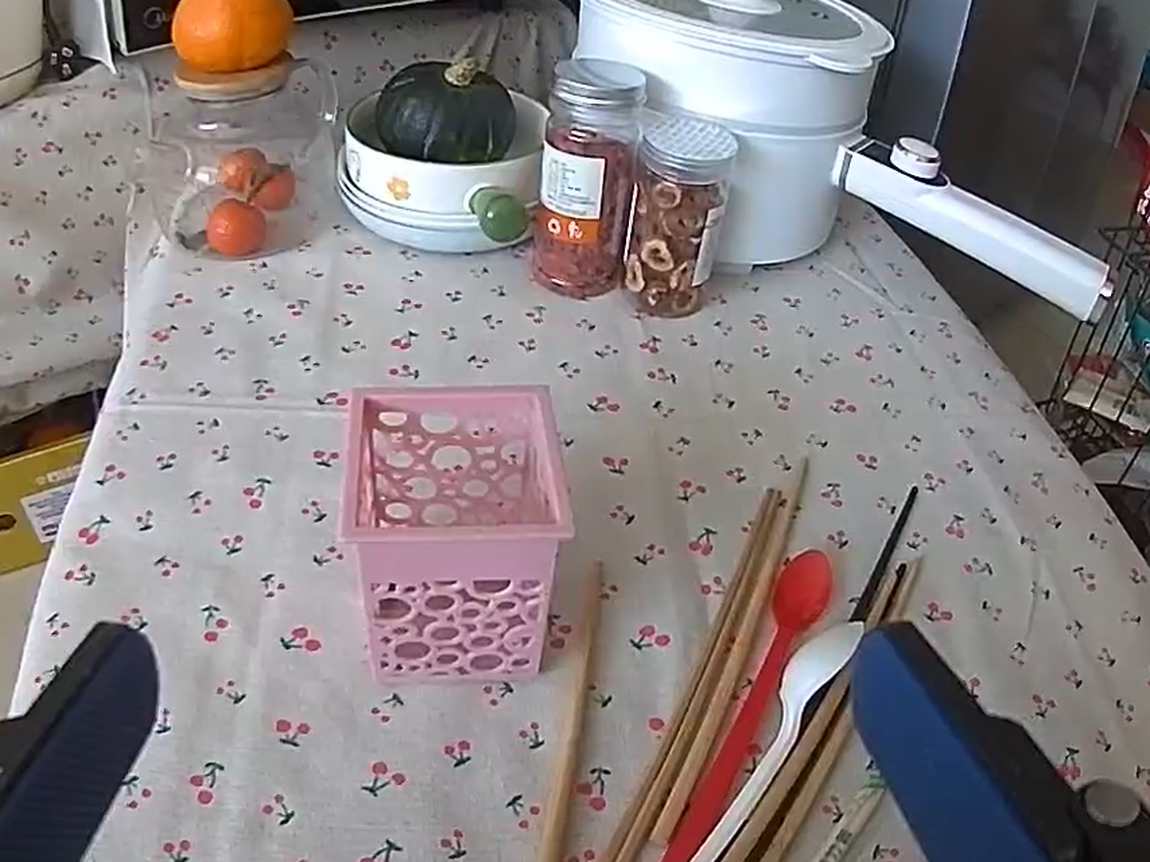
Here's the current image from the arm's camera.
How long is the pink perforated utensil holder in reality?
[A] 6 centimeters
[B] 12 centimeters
[B]
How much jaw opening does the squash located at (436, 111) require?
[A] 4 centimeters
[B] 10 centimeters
[B]
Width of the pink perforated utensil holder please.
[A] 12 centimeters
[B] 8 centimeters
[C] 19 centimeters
[B]
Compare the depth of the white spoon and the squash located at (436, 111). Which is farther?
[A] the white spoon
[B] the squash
[B]
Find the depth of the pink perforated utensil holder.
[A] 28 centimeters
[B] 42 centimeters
[A]
